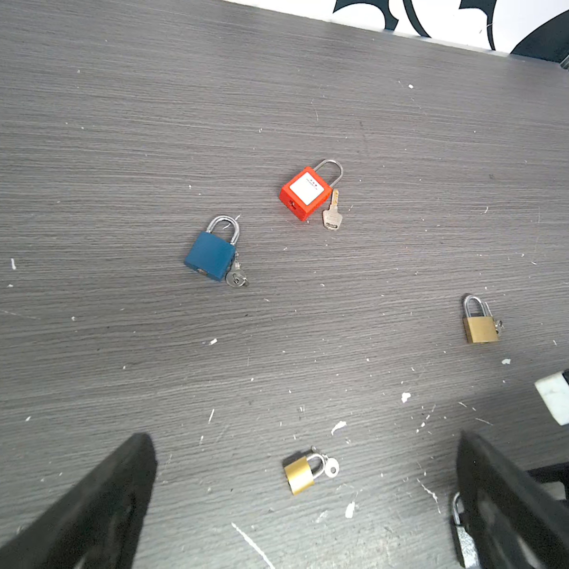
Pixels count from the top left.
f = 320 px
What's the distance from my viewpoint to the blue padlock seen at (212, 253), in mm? 303 millimeters.
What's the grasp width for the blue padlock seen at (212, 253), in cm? I'd say 3.8 centimeters.
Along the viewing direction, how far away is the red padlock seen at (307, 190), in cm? 34.8 centimeters from the camera.
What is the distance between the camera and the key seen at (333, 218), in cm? The camera is 36.7 centimeters from the key seen at (333, 218).
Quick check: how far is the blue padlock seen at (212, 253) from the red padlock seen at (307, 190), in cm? Close to 12.2 centimeters.
